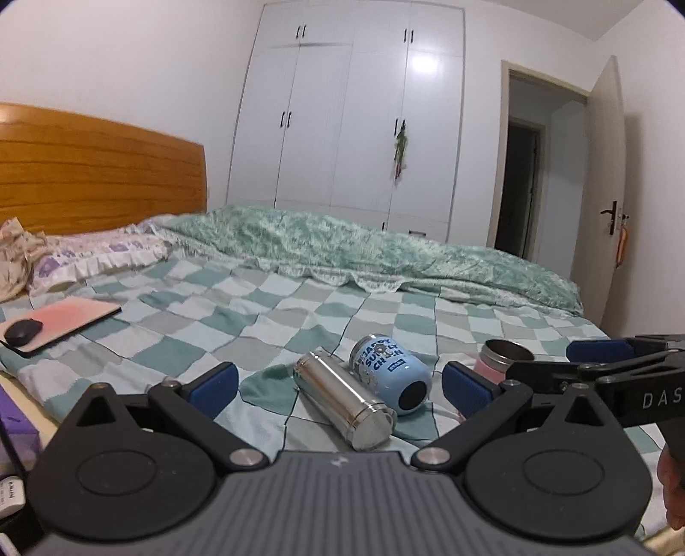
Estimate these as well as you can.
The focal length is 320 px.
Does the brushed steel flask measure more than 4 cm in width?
yes
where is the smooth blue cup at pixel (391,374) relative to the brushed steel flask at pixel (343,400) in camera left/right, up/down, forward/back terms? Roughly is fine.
6 cm to the right, 2 cm up, 4 cm forward
